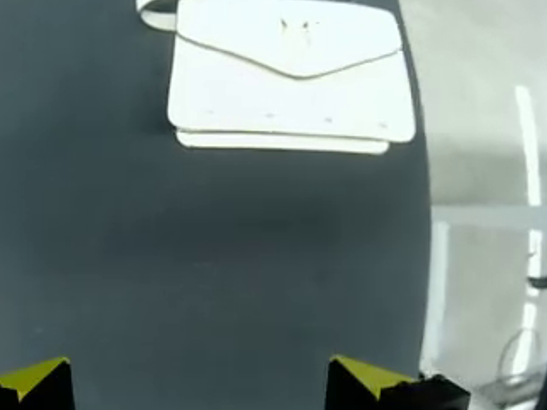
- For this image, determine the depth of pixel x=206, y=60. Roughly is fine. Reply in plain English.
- Pixel x=206, y=60 is at a depth of 0.26 m.
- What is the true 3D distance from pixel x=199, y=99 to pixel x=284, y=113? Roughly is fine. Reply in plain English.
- The distance from pixel x=199, y=99 to pixel x=284, y=113 is 0.06 m.
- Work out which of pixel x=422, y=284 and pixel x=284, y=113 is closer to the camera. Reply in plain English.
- Of pixel x=422, y=284 and pixel x=284, y=113, the one in front from the camera's view is pixel x=284, y=113.
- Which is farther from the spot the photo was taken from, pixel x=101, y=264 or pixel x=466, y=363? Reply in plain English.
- Between pixel x=101, y=264 and pixel x=466, y=363, the one lying at greater depth is pixel x=466, y=363.
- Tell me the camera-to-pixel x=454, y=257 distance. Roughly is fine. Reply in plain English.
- The depth of pixel x=454, y=257 is 1.16 m.
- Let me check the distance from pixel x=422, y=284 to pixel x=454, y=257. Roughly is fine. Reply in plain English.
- The direct distance between pixel x=422, y=284 and pixel x=454, y=257 works out to 0.96 m.
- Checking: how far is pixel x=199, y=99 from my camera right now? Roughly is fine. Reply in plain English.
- Pixel x=199, y=99 appears at a camera distance of 0.26 m.
